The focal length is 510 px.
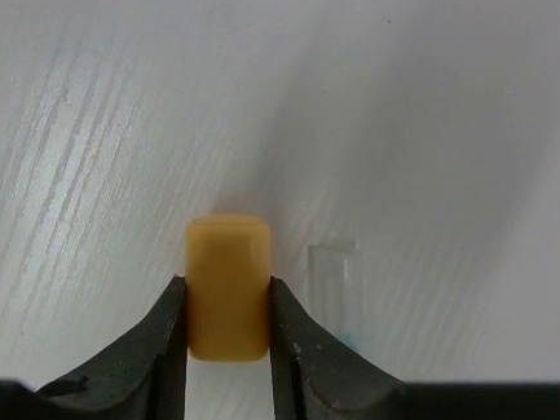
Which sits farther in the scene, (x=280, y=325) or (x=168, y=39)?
(x=168, y=39)

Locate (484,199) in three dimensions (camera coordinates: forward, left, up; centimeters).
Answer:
(16.2, -6.3, 0.3)

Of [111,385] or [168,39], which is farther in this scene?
[168,39]

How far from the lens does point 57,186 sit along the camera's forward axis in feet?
0.480

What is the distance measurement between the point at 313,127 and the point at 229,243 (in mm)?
45

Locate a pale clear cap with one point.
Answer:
(335, 278)

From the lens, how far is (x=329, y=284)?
0.527 feet

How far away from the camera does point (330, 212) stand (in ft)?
0.516

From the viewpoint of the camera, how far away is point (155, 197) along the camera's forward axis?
0.150m

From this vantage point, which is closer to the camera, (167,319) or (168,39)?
(167,319)

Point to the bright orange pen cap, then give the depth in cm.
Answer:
(228, 253), 13.2 cm

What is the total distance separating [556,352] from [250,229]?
4.54 inches

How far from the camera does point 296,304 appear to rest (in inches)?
4.84

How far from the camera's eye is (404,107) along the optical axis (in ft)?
0.508

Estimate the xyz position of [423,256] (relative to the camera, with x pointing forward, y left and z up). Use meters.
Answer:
(0.163, -0.045, -0.015)

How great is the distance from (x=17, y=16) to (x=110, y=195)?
5.7 centimetres

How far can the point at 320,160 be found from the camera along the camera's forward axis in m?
0.154

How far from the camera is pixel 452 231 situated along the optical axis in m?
0.163
